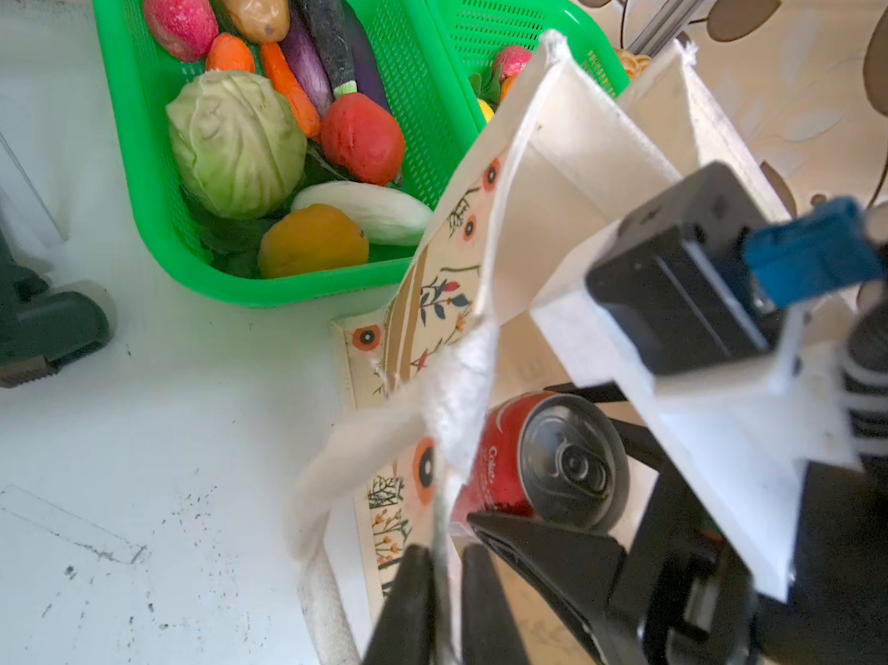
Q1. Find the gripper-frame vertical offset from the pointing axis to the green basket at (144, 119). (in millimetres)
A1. up 83

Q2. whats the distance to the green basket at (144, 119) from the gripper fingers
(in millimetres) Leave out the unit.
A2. 310

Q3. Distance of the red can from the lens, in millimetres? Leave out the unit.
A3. 169

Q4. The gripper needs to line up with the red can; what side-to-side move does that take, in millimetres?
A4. right 43

